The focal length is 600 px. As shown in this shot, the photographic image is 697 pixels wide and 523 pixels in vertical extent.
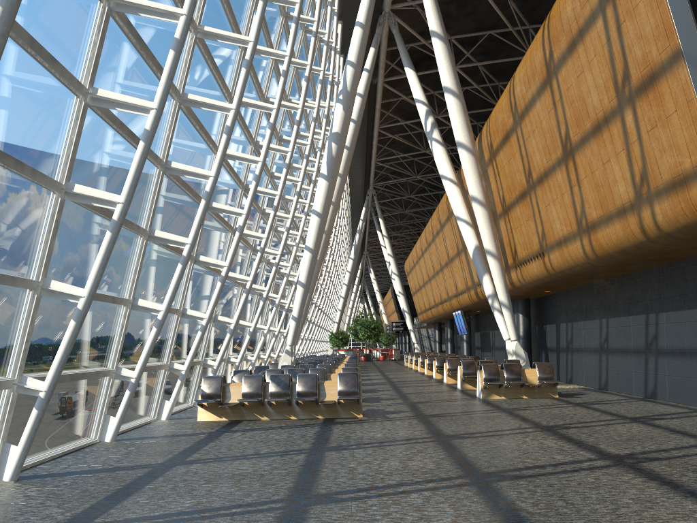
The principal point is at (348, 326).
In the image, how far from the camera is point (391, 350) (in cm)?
5579

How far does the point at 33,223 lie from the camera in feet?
21.2

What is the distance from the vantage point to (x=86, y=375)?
8427 millimetres

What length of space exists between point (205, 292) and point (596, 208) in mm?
8613

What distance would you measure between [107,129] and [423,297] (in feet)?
115

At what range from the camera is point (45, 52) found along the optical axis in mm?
5864

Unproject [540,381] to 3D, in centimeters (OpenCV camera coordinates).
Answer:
(478, 137, 1496)

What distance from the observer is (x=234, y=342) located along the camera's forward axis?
18398mm

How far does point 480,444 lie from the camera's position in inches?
328

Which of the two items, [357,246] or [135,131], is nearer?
[135,131]

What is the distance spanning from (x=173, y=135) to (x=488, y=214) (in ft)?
38.1

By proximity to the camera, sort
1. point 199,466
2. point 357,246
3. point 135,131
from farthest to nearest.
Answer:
point 357,246
point 135,131
point 199,466

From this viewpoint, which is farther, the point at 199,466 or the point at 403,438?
the point at 403,438

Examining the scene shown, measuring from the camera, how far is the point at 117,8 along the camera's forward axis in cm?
683

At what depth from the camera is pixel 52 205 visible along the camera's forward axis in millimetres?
6719

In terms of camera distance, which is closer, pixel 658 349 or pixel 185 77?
pixel 185 77

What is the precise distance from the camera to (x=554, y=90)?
12.4 metres

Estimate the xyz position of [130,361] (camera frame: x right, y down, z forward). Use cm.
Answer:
(-370, 60, 1017)

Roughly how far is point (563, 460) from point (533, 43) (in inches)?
389

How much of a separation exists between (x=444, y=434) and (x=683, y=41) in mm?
6480

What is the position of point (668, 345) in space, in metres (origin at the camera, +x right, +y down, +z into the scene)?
(7.04, 0.42, 13.21)

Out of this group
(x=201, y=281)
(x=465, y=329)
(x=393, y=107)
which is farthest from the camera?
(x=393, y=107)

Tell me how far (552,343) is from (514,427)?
1203 cm
